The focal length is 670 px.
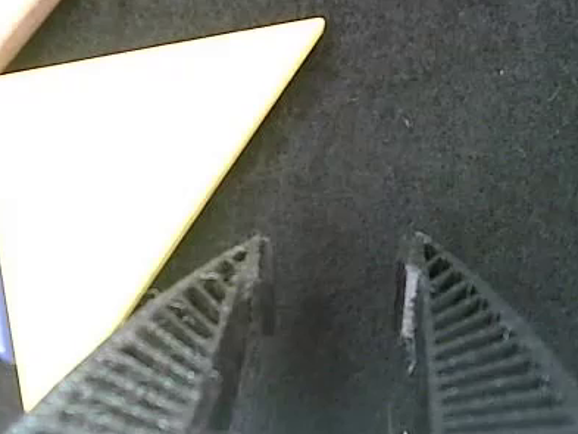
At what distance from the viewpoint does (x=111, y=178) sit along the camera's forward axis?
12.7 cm

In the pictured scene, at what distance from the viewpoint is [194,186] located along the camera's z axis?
0.417 ft

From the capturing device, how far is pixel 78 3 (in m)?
0.14

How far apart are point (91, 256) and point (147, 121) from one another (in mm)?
27

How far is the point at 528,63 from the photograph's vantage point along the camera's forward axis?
0.14 metres

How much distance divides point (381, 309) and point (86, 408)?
70 mm

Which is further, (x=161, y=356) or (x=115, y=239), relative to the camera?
(x=115, y=239)

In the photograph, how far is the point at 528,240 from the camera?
0.461 ft

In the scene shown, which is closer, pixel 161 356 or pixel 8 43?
pixel 161 356

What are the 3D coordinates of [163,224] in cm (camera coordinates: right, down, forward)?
(-2.3, 0.1, 12.7)

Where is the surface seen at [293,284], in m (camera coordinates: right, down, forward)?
(0.001, 0.014, 0.140)

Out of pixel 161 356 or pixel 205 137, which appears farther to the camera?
pixel 205 137

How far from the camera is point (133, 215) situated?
4.99 inches

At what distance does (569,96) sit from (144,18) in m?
0.09

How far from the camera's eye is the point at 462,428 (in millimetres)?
87

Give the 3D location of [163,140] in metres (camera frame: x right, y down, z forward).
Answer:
(-0.024, -0.015, 0.127)

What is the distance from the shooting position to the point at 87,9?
0.14 metres

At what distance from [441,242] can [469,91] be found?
0.03 m

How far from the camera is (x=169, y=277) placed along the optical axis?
0.14 meters
